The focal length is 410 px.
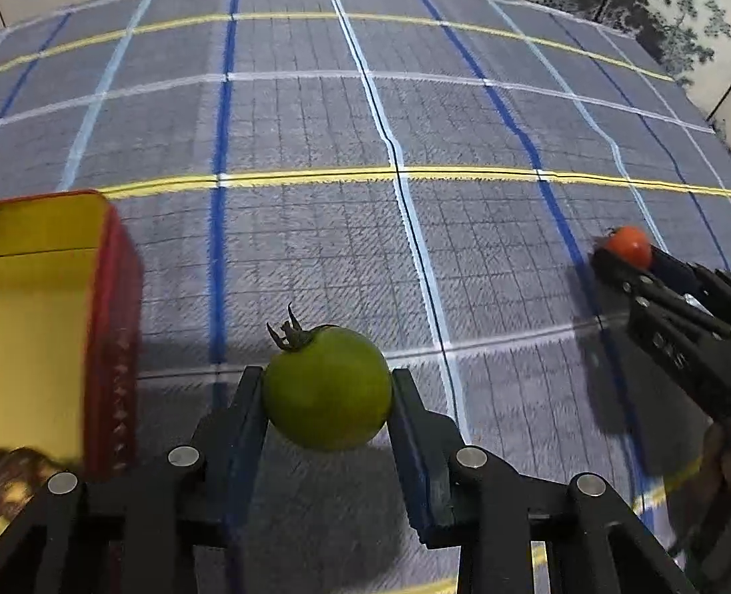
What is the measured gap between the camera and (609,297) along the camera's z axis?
223 mm

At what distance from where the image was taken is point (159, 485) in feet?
0.205

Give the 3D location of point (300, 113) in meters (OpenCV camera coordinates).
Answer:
(-0.041, -0.121, 0.248)

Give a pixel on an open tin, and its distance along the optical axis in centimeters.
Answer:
[110,287], 13.5 centimeters

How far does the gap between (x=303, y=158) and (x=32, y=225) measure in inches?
6.20

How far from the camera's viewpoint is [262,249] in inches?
7.85

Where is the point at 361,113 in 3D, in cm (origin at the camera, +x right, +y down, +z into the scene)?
(-0.1, -12.4, 25.7)

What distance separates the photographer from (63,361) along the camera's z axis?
0.507ft

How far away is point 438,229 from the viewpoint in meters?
0.222

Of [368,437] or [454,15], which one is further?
[454,15]

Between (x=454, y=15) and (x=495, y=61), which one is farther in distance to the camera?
(x=454, y=15)

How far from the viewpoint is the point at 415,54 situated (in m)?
0.304

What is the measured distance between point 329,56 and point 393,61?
0.052m

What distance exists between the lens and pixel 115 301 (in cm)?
14.1

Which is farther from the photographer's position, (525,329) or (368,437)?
(525,329)

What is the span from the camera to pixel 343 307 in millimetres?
193

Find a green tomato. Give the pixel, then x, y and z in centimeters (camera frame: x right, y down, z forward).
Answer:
(327, 388), at (-0.9, 2.3, 9.9)

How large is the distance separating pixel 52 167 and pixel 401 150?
232mm

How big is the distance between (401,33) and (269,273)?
0.903 ft

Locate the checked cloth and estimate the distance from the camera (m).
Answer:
[323, 141], 0.238 m
